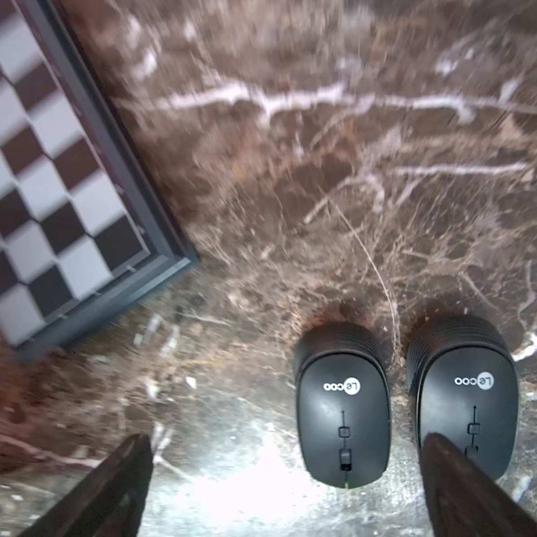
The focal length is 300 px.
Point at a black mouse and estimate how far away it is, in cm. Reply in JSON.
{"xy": [342, 388], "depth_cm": 17.9}
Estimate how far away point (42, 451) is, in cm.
23.3
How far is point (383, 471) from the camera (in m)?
0.188
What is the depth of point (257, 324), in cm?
21.4
